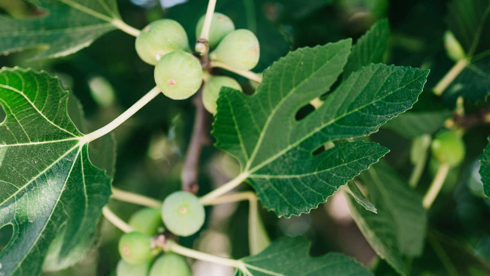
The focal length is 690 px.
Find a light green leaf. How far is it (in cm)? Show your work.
Location: (297, 141)
Opposite edges: (240, 162), (425, 72)
Size in pixels = √((425 − 240)² + (162 − 72)²) = 206 px
Real size ≈ 12.1 cm
Depth = focal length × real size / size in pixels = 690 × 12.1 / 206 = 40.5 cm
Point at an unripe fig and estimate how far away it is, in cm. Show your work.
Location: (161, 40)
Opposite edges: (136, 50), (185, 30)
Size in pixels = √((185 − 136)² + (50 − 30)²) = 53 px
Real size ≈ 3.1 cm
Depth = focal length × real size / size in pixels = 690 × 3.1 / 53 = 40.4 cm
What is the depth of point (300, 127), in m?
0.409
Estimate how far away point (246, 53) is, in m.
0.399
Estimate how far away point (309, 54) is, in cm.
39.8
